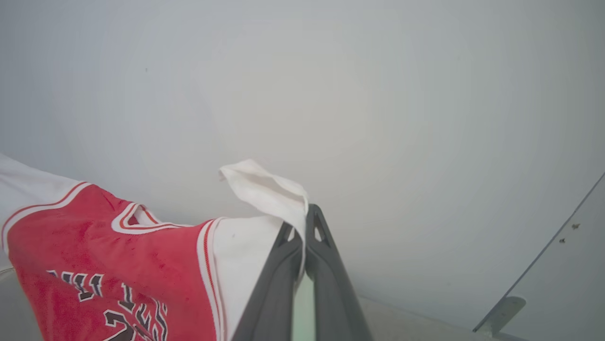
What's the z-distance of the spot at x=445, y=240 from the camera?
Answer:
15.9 inches
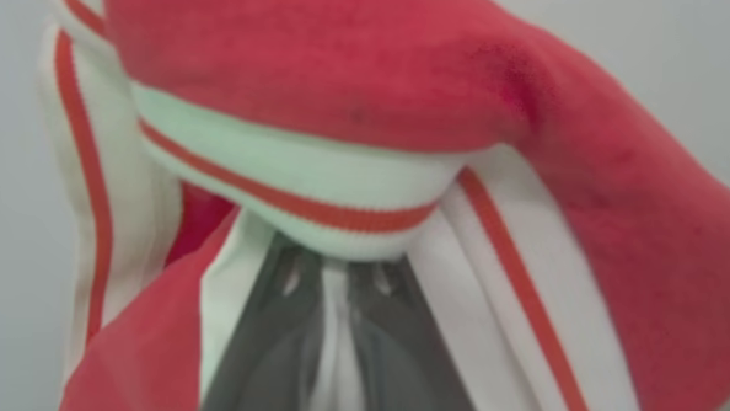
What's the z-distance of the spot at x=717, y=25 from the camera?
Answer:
16.9 inches
